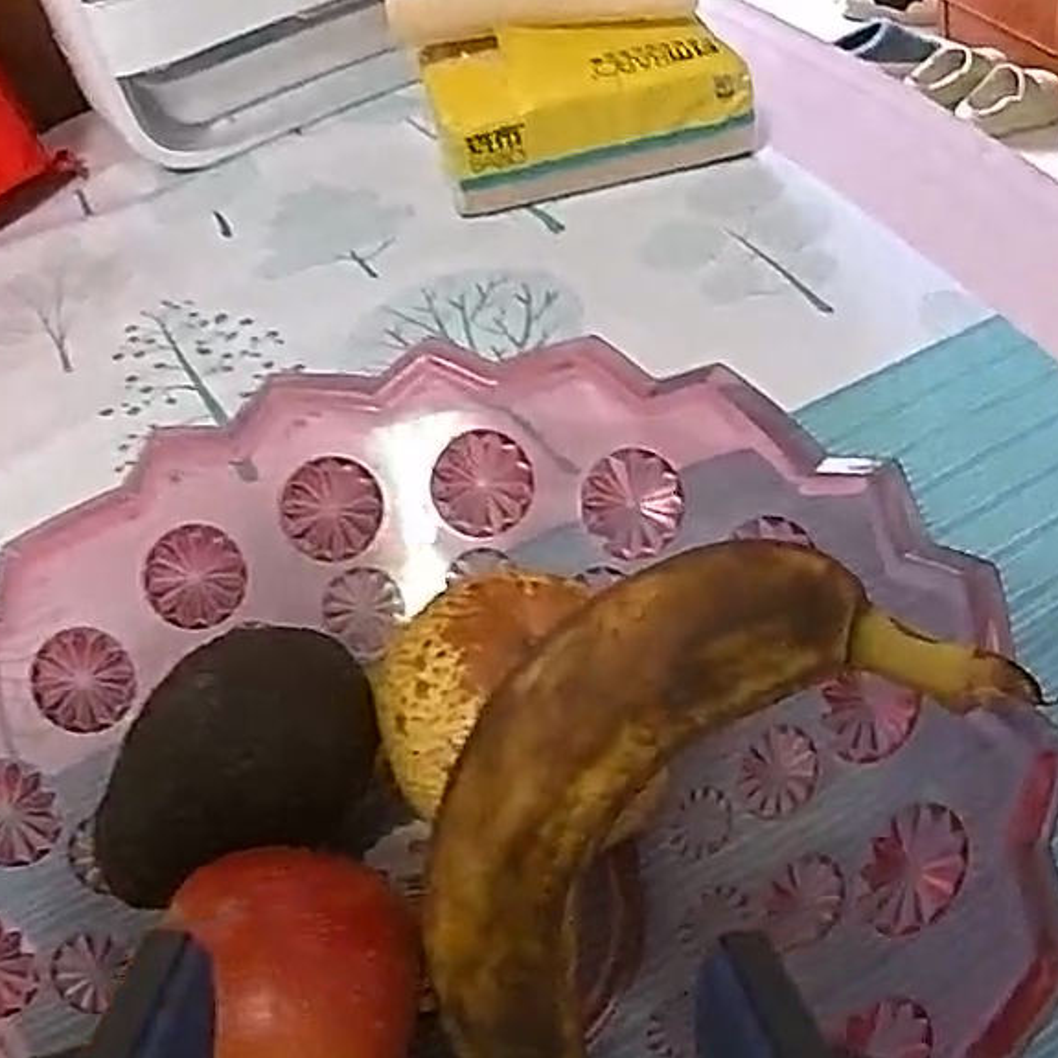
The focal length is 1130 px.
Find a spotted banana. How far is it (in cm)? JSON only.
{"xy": [598, 777], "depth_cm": 20.8}
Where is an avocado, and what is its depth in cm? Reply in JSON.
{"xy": [240, 759], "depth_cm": 25.6}
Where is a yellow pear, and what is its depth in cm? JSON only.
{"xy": [451, 667], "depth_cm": 24.9}
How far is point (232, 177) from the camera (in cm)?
53.2
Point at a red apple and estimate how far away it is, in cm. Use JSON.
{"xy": [313, 998], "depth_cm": 21.4}
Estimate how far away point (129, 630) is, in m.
0.304
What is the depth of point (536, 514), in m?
0.305
